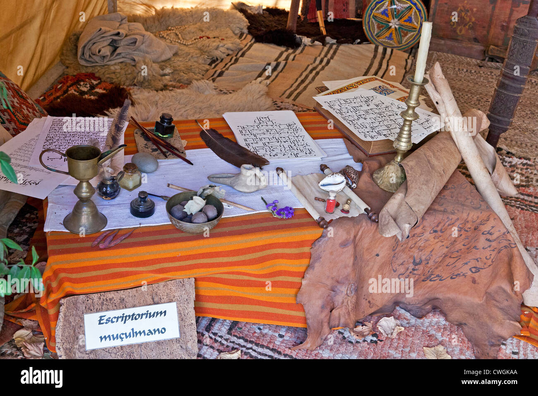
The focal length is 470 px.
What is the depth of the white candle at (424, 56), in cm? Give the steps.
Edge pixels: (427, 21), (418, 83)
Real span ≈ 19.2 cm
Span in pixels = √((427 - 418)² + (83 - 21)²) = 63 px
Depth = focal length · real span / span in pixels = 470 · 19.2 / 63 = 143.2 cm
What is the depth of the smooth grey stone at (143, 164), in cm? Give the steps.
Edge pixels: (131, 162), (158, 162)
Real span ≈ 9.6 cm
Span in pixels = 158 - 131 = 27 px
Depth = focal length · real span / span in pixels = 470 · 9.6 / 27 = 167.1 cm
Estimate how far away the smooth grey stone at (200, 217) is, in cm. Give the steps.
Edge pixels: (191, 218), (207, 218)
Real span ≈ 4.9 cm
Span in pixels = 207 - 191 = 16 px
Depth = focal length · real span / span in pixels = 470 · 4.9 / 16 = 143.9 cm
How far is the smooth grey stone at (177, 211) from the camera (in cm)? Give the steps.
Edge pixels: (173, 206), (182, 219)
Real span ≈ 4.9 cm
Span in pixels = √((182 - 173)² + (219 - 206)²) = 16 px
Depth = focal length · real span / span in pixels = 470 · 4.9 / 16 = 143.9 cm
